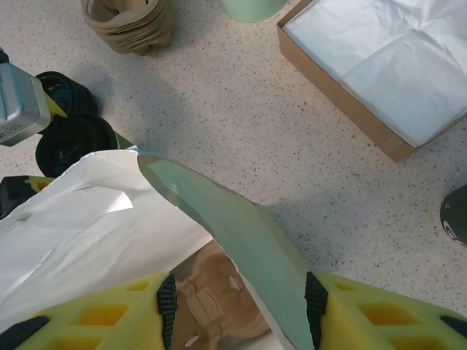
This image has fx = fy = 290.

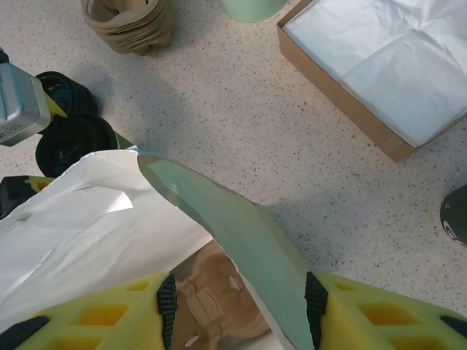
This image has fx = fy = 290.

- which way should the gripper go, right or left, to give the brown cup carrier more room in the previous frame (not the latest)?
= right
